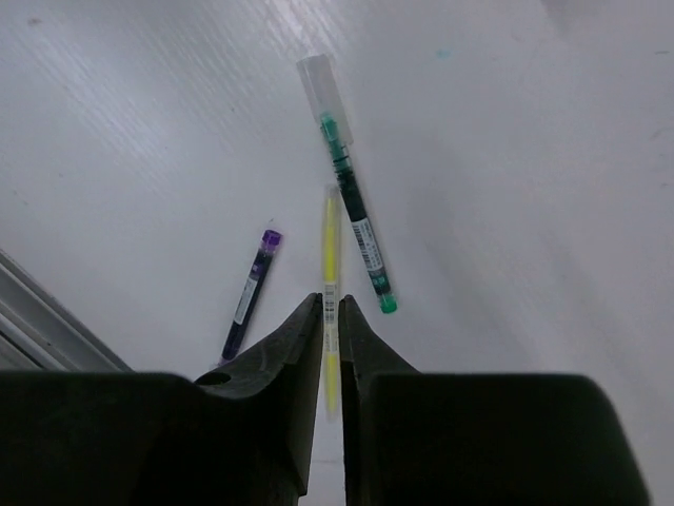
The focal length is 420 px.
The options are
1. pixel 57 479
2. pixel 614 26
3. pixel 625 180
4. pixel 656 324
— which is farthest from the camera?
pixel 656 324

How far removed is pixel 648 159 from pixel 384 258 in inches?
5.86

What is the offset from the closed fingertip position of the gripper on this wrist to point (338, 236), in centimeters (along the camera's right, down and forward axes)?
(0.2, -2.6, 8.0)

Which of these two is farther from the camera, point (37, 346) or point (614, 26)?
point (37, 346)

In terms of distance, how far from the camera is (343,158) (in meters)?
0.211

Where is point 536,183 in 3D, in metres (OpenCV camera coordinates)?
(0.102, -0.035, 0.221)

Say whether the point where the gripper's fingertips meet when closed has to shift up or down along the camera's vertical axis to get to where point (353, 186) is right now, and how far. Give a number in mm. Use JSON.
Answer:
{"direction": "up", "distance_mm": 52}

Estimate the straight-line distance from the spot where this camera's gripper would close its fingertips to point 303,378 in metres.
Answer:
0.042

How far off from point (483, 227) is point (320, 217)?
3.56 inches

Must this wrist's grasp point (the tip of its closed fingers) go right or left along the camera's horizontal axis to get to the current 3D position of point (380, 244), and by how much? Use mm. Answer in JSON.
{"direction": "right", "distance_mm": 25}

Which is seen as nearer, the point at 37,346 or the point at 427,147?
the point at 427,147

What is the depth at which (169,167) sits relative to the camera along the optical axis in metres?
0.218

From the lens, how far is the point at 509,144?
214mm

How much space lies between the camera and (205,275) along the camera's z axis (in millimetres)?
239

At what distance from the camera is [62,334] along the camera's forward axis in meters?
0.256

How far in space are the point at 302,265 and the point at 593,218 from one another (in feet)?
0.539

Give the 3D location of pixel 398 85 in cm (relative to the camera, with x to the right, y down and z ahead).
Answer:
(2.6, -8.1, 20.4)

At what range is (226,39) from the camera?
0.646 ft

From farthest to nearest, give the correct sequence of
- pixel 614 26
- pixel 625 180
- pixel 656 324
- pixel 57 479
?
pixel 656 324 > pixel 625 180 > pixel 614 26 > pixel 57 479

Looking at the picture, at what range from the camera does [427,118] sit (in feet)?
0.686

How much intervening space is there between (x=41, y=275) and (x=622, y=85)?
0.334 metres

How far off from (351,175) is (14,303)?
0.220m

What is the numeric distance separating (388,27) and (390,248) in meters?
0.111

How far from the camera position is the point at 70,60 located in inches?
7.88

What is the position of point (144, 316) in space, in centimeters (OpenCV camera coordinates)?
(-12.2, 4.0, 24.9)

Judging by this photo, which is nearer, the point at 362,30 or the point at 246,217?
the point at 362,30

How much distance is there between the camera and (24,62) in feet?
0.658
